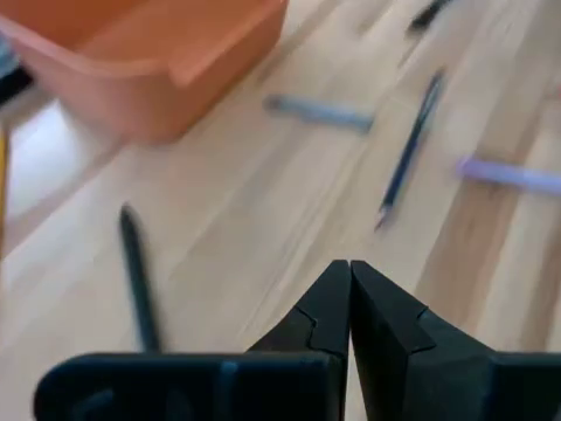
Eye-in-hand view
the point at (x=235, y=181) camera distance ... 26.9 cm
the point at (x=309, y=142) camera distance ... 28.9 cm
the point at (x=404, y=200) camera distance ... 26.5 cm
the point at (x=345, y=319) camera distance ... 6.8 cm
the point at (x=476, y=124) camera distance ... 30.5 cm
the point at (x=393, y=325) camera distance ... 6.5 cm
